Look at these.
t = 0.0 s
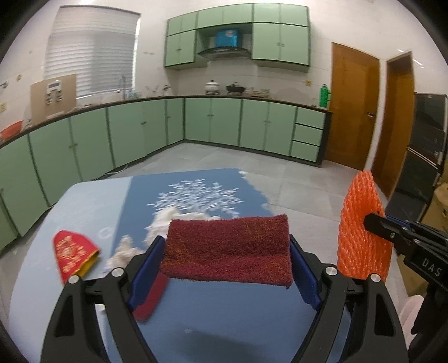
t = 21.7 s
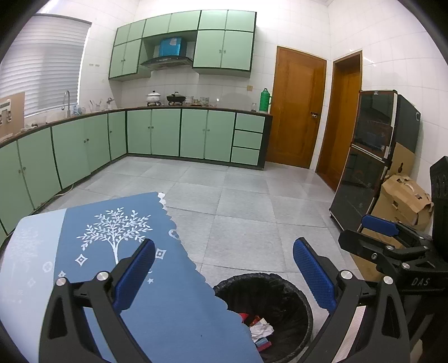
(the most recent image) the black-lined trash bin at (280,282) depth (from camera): 1.6 feet
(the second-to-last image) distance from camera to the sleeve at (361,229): 0.4 feet
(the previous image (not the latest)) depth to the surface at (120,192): 1.3 feet
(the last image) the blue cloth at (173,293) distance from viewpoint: 0.8 feet
